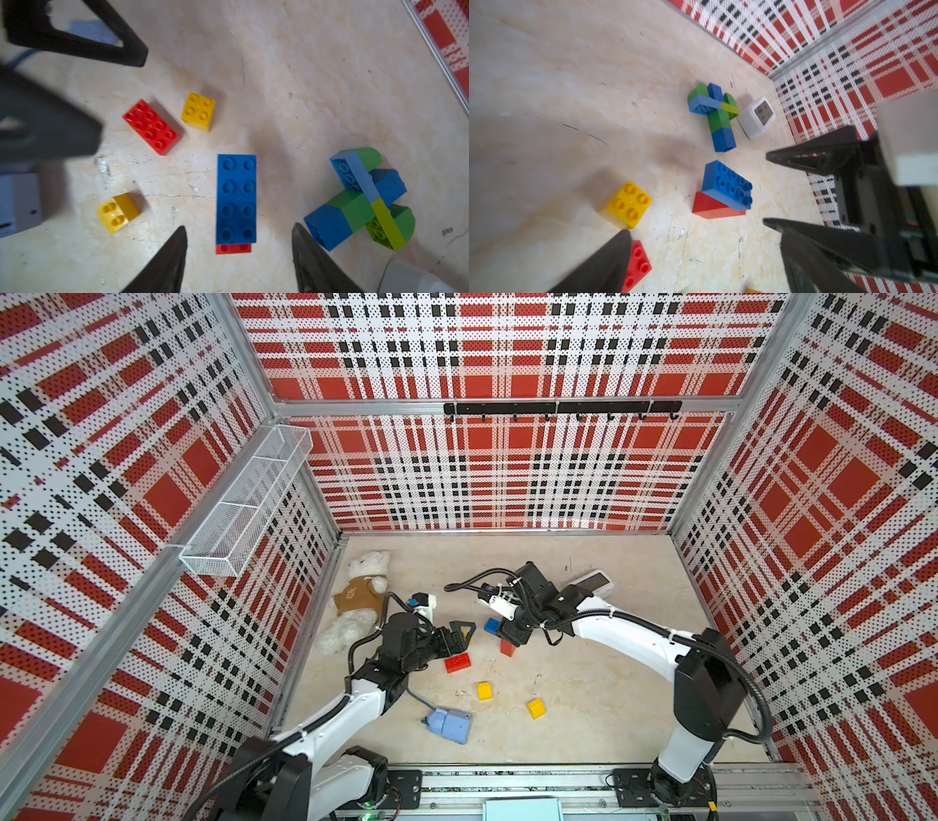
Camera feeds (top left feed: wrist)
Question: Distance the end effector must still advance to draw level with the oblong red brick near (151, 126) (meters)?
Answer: 0.125 m.

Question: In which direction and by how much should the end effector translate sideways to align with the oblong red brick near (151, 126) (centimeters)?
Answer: 10.5 cm to the left.

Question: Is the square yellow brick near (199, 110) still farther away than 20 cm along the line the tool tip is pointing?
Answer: No.

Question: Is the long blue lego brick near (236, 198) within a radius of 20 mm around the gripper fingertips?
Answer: No.

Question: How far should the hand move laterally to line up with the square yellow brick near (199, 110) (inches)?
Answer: 1.8 in to the left.

